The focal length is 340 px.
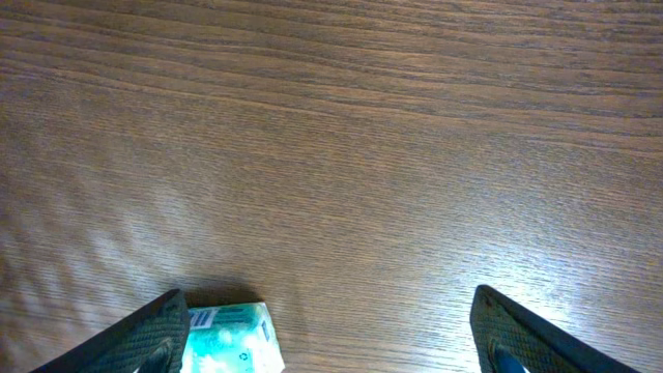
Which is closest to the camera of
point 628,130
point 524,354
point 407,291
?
point 524,354

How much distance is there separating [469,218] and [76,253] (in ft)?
0.77

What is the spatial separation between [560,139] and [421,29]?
0.08 meters

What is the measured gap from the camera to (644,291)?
0.17m

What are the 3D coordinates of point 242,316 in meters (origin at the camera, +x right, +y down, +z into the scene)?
(-0.050, 0.072, 0.187)

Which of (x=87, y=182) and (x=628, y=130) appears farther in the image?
(x=87, y=182)

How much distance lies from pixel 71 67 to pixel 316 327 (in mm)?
193

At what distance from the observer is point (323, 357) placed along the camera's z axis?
20.9 centimetres

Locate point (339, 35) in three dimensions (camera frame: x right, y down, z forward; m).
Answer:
(0.003, -0.066, 0.147)

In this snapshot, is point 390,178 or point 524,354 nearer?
point 524,354

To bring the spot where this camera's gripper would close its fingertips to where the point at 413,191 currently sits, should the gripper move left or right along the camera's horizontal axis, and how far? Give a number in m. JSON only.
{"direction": "right", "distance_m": 0.041}

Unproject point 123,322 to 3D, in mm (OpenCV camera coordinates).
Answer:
(-45, 29, 72)

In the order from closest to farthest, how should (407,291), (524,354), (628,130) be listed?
(524,354)
(628,130)
(407,291)

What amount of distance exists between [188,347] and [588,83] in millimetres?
234

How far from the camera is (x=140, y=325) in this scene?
0.07 m

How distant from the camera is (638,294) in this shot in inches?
6.61

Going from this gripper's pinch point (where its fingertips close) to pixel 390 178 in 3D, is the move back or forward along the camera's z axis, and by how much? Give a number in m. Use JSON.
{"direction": "forward", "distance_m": 0.070}

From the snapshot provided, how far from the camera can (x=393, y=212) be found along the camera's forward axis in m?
0.17

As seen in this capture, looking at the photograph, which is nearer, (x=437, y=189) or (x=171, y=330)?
(x=171, y=330)

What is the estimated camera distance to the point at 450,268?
0.18 meters

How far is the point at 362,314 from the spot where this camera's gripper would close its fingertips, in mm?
108

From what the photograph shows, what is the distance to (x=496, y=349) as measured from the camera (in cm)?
8.3

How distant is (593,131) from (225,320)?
0.20 meters

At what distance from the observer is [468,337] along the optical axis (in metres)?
0.19

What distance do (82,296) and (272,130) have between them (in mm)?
177

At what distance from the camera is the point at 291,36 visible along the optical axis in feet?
0.49

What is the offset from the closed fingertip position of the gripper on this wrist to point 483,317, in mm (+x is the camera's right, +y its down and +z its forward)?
(41, 1, -7)
